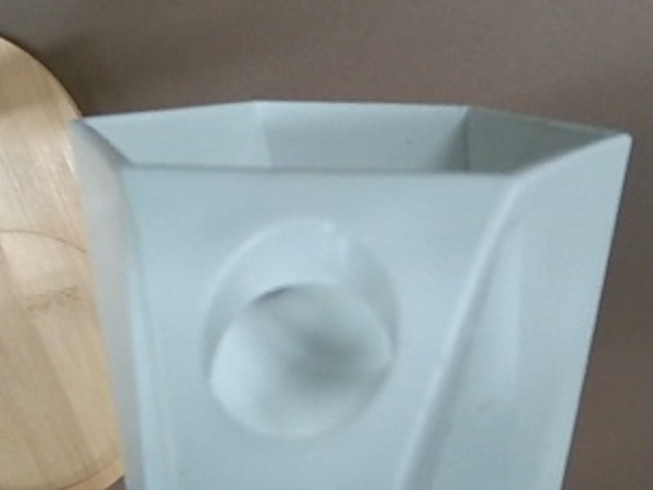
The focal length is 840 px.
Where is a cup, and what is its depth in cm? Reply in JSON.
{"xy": [351, 377], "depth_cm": 9.9}
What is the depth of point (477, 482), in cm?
11.4
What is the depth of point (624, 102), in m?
0.399
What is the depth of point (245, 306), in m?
0.096
